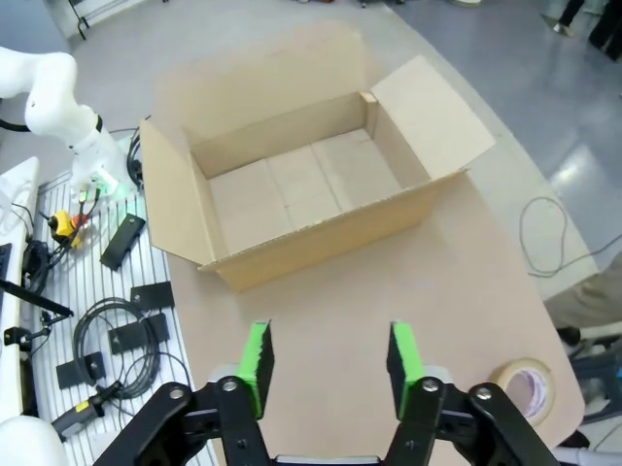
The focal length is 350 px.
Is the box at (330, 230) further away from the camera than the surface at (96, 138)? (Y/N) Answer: N.
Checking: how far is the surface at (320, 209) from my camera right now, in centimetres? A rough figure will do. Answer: About 63 centimetres.
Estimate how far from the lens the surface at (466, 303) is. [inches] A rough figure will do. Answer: Looks like 21 inches.
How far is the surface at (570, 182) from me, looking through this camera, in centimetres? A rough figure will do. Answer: 162 centimetres.
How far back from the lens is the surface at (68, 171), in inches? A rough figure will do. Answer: I'd estimate 37 inches.
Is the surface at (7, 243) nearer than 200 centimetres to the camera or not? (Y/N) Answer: Y.
